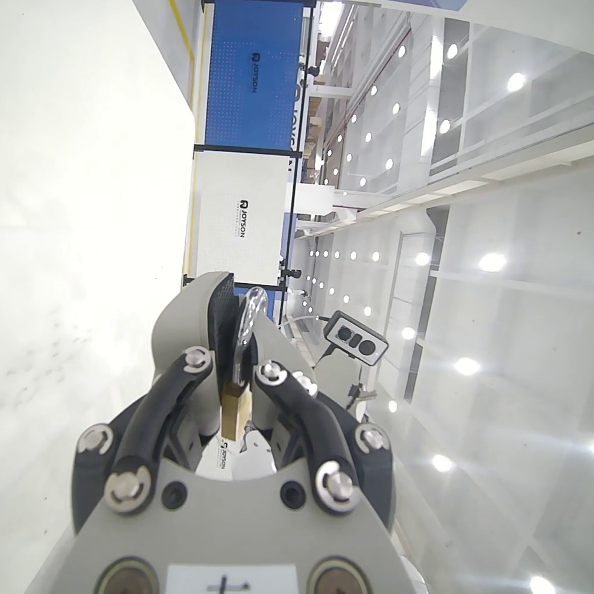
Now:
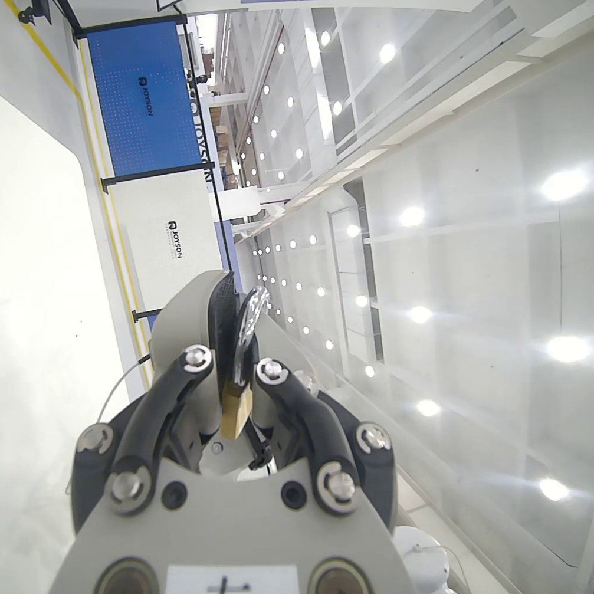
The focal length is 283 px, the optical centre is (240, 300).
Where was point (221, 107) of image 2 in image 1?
[322, 98]
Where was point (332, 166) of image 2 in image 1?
[421, 185]
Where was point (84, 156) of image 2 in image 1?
hidden
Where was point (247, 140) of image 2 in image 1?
[338, 137]
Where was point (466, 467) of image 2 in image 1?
[461, 534]
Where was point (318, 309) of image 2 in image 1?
hidden
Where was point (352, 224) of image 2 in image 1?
[423, 252]
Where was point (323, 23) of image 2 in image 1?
[454, 35]
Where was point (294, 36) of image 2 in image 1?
[419, 42]
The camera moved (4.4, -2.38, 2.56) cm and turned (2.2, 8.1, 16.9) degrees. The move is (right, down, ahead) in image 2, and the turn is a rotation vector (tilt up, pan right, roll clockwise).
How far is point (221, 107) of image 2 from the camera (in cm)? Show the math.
In image 1: (322, 98)
Lens distortion: too large to triangulate
Depth ~ 660.2 cm
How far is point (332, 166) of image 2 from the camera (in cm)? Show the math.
In image 1: (421, 185)
Lens distortion: small
Corrected for the turn = (421, 185) rotated by (-2.2, -8.1, -16.9) degrees = (332, 166)
Disparity in x = 332 - 332 = 0 px, too small to triangulate
Depth ~ 487.2 cm
